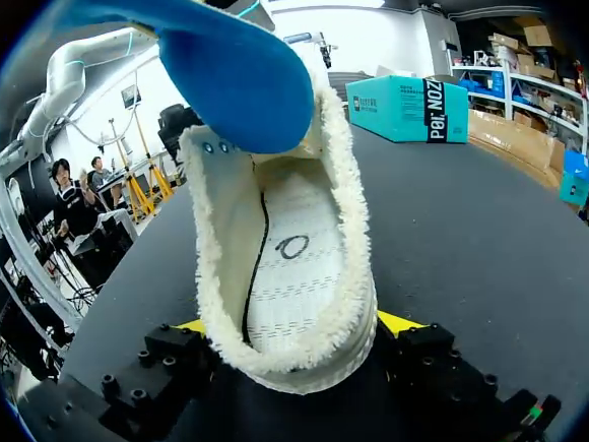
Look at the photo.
- What's the camera's distance to point (383, 238) (inches)?
- 6.2 inches
- What's the camera's distance to point (216, 304) (inches)?
- 2.7 inches
- What's the camera's distance to point (183, 297) (inches)?
- 5.5 inches
- What's the camera's distance to point (444, 117) (inches)?
- 13.7 inches
- What's the camera's distance to the teal shoebox seen at (410, 107) (inches)?
- 13.6 inches
- What's the camera's distance to point (348, 87) (inches)?
- 22.7 inches
- Which one is closer to the lens, point (242, 361) or point (391, 294), in this image?
- point (242, 361)
- Estimate how far the teal shoebox seen at (410, 107) lies from point (183, 297) in the physical scene. In inches, please.
- 18.9 inches
